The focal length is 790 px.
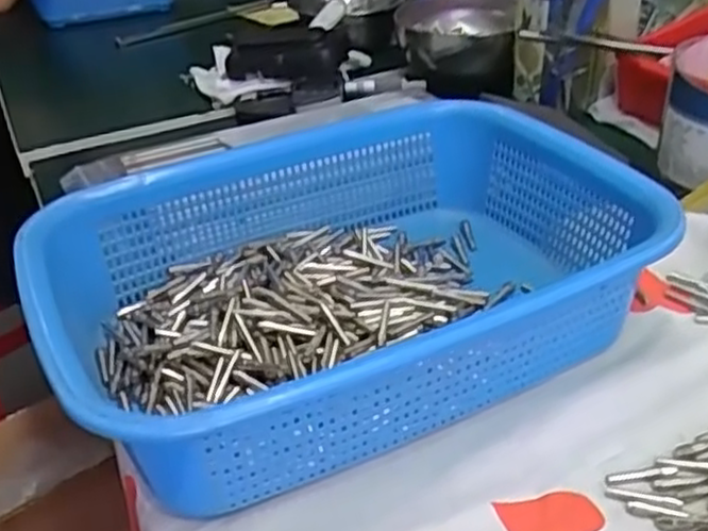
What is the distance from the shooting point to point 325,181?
0.48 metres

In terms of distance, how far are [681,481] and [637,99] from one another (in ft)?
1.28

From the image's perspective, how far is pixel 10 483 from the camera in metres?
0.84

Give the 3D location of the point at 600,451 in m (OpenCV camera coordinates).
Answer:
(0.106, 0.080, 0.335)

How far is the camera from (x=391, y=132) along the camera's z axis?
48.7 cm

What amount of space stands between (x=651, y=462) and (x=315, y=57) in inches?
18.51

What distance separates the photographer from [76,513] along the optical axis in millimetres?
762

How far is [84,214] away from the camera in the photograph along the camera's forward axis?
16.36 inches

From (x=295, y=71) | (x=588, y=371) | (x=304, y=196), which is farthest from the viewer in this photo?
(x=295, y=71)

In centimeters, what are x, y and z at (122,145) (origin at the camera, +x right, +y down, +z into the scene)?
(-19.2, -10.0, 66.6)

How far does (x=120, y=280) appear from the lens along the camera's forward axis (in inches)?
17.16

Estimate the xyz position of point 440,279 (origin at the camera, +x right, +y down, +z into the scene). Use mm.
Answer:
(48, 8, 435)

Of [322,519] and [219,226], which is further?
[219,226]

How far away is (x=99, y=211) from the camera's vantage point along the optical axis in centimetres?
41.9

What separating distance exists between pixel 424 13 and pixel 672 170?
13.45 inches

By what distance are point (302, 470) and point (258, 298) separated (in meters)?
0.11

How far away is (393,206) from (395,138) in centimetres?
4.3

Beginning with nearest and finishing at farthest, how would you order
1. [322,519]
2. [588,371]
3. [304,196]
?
[322,519] → [588,371] → [304,196]

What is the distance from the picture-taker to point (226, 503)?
0.32 meters

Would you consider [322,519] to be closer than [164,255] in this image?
Yes

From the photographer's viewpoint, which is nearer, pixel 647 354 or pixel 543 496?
pixel 543 496

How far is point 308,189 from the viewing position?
47.6 centimetres

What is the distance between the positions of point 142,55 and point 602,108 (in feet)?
1.77
